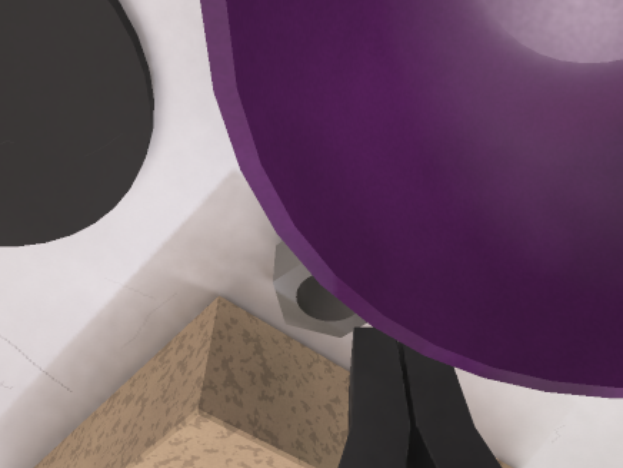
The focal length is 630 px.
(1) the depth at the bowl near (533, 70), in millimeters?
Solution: roughly 125 millimeters
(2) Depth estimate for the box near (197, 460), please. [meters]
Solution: roughly 0.157 meters
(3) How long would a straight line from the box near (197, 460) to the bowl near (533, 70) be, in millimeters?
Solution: roughly 118 millimeters
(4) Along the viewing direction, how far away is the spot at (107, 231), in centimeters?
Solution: roughly 16.0 centimeters
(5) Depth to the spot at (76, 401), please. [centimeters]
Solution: roughly 20.5 centimeters
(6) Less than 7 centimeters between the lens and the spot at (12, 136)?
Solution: no
